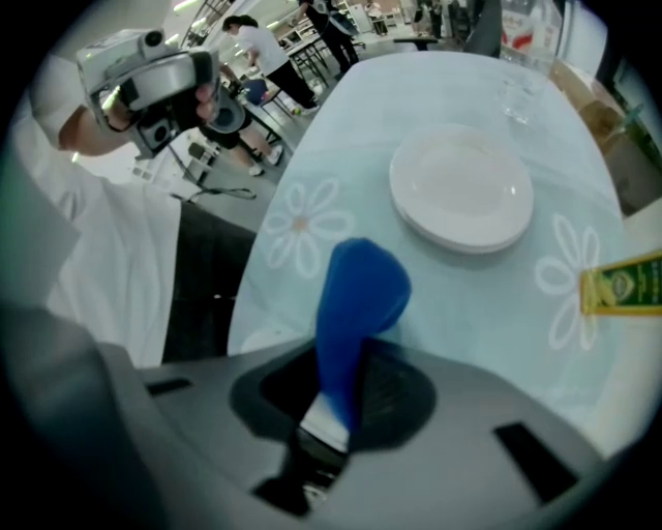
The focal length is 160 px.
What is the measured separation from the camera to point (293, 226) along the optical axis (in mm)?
224

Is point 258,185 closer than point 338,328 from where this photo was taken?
No

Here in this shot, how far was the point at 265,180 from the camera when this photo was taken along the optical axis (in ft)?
5.14

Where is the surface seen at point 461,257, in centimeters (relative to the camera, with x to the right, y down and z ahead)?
(11.9, -0.3, 12.4)

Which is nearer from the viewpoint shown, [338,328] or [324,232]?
[338,328]

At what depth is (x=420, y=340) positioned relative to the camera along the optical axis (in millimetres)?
127

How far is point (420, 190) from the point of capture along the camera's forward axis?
0.14 metres

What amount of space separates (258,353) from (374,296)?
0.226 ft

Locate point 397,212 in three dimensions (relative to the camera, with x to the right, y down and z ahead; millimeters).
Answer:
(67, -52, 159)

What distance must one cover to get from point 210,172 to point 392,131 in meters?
4.27

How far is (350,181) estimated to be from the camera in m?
0.19

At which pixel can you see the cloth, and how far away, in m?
(358, 295), 0.082 m

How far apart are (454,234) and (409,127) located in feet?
0.56

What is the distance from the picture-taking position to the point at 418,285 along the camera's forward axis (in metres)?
0.14

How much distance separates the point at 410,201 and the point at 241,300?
30.2cm

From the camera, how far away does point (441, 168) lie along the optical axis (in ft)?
0.43

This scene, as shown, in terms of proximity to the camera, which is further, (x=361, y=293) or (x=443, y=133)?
(x=443, y=133)

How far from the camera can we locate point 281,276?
0.22 meters

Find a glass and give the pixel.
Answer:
(517, 99)
